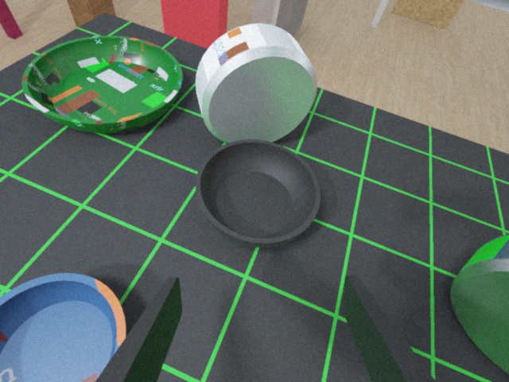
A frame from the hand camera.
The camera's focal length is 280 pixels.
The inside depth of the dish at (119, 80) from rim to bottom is 1.8 cm.
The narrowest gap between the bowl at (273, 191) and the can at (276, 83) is 1.3 cm.
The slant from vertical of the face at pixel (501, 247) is 15 degrees.
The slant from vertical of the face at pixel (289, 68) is 0 degrees.
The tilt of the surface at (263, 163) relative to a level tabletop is 47 degrees.
